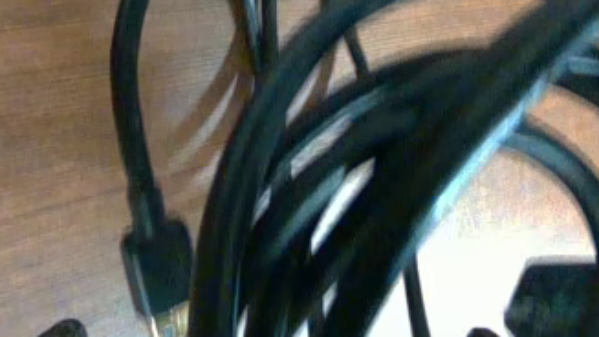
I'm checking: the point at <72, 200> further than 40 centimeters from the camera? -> no
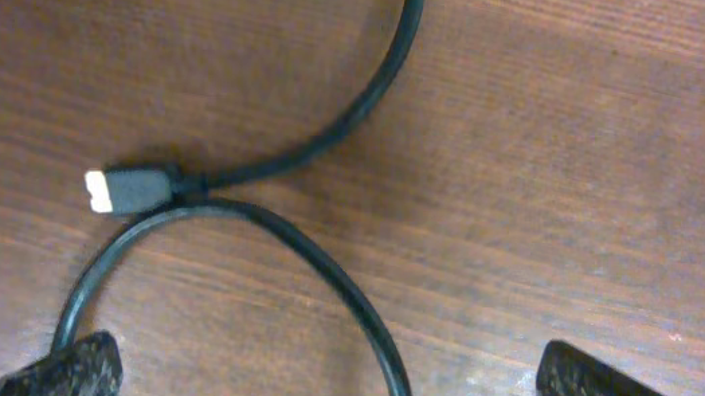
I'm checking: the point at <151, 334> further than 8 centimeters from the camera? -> yes
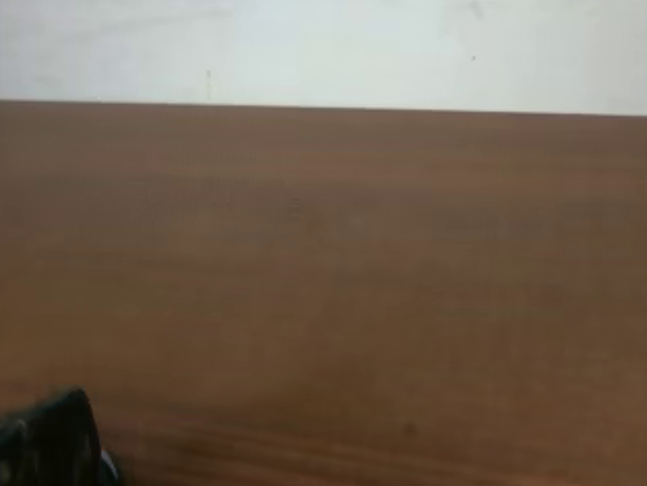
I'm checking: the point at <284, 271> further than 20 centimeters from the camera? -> yes
